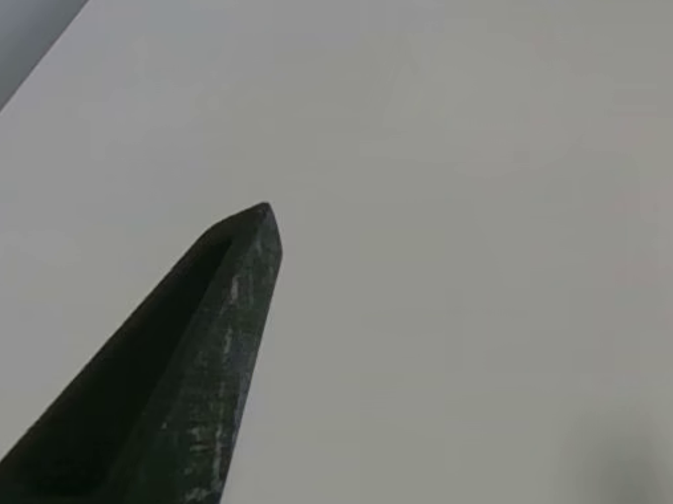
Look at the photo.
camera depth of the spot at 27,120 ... 14.2 in
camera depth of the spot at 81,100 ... 14.4 in
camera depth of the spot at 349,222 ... 10.8 in
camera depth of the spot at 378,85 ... 12.9 in
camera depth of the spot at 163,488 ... 3.4 in
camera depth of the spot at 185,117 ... 13.4 in
